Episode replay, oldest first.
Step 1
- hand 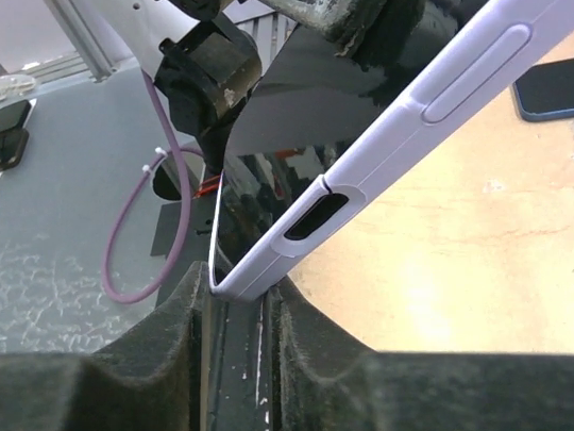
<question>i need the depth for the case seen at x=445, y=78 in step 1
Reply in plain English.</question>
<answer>The case seen at x=445, y=78 in step 1 is at a depth of 0.069 m.</answer>
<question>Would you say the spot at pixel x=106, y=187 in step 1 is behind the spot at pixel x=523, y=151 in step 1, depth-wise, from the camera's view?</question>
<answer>Yes.</answer>
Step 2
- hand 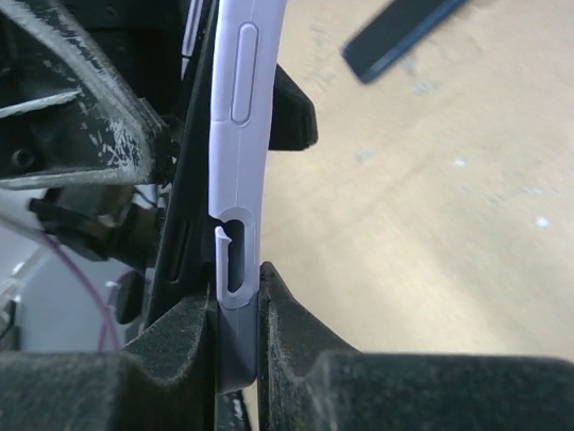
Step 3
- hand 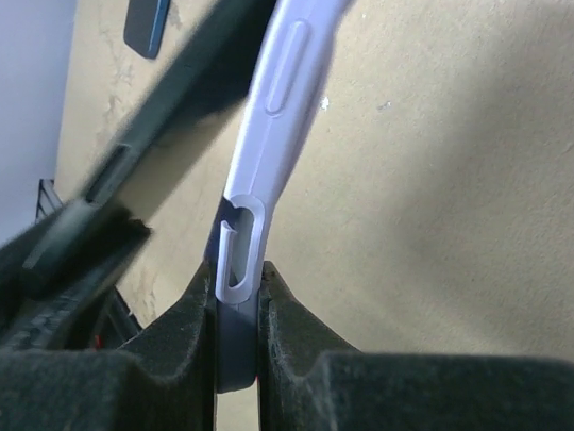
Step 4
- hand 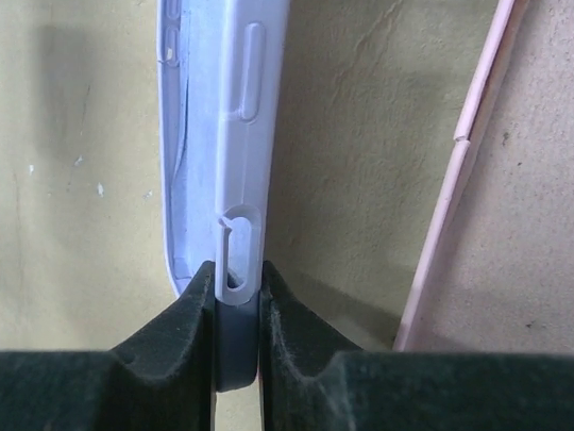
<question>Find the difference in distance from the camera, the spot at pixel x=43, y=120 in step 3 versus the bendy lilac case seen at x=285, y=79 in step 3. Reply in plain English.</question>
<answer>From the viewpoint, the spot at pixel x=43, y=120 in step 3 is farther than the bendy lilac case seen at x=285, y=79 in step 3 by approximately 0.526 m.</answer>
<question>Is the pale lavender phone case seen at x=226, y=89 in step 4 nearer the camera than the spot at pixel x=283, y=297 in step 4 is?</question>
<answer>Yes.</answer>
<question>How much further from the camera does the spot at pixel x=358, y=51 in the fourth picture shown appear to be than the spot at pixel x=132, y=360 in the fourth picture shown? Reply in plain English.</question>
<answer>Relative to the camera, the spot at pixel x=358, y=51 in the fourth picture shown is deeper than the spot at pixel x=132, y=360 in the fourth picture shown by 0.059 m.</answer>
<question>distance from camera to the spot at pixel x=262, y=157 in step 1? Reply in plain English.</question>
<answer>The estimated depth of the spot at pixel x=262, y=157 in step 1 from the camera is 0.129 m.</answer>
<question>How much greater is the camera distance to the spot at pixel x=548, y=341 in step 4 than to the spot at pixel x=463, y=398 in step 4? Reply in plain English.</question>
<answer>The depth gap between the spot at pixel x=463, y=398 in step 4 and the farther spot at pixel x=548, y=341 in step 4 is 0.081 m.</answer>
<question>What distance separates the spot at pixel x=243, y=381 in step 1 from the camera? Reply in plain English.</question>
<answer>The spot at pixel x=243, y=381 in step 1 sits 0.338 m from the camera.</answer>
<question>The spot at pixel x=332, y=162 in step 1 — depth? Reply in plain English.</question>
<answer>The camera's distance to the spot at pixel x=332, y=162 in step 1 comes out to 0.092 m.</answer>
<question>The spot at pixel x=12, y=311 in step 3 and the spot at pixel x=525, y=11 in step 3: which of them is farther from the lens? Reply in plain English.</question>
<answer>Checking the spot at pixel x=12, y=311 in step 3 against the spot at pixel x=525, y=11 in step 3, the farther from the camera turns out to be the spot at pixel x=525, y=11 in step 3.</answer>
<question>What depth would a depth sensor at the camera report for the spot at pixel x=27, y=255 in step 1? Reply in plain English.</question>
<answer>The estimated depth of the spot at pixel x=27, y=255 in step 1 from the camera is 0.495 m.</answer>
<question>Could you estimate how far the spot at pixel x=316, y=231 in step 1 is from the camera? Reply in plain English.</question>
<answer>The camera sees the spot at pixel x=316, y=231 in step 1 at a depth of 0.100 m.</answer>
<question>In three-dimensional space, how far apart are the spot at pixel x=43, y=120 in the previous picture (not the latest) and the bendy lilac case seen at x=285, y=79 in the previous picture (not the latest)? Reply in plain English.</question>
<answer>The 3D distance between the spot at pixel x=43, y=120 in the previous picture (not the latest) and the bendy lilac case seen at x=285, y=79 in the previous picture (not the latest) comes to 0.635 m.</answer>
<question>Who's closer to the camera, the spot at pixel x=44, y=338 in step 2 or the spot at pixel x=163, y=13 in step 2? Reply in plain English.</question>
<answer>From the camera's viewpoint, the closer of the spot at pixel x=44, y=338 in step 2 and the spot at pixel x=163, y=13 in step 2 is the spot at pixel x=163, y=13 in step 2.</answer>
